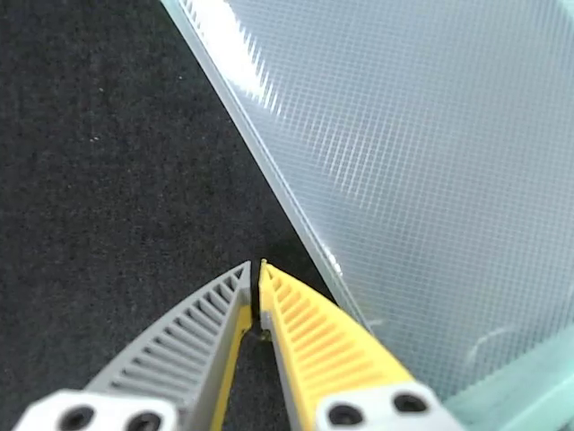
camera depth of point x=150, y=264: 15.2 centimeters
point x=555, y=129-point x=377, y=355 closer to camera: point x=377, y=355
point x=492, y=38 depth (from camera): 13.9 centimeters
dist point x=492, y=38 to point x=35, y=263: 18.2 centimeters
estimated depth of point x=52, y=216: 15.4 centimeters
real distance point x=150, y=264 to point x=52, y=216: 4.1 centimeters
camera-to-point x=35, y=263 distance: 15.3 centimeters
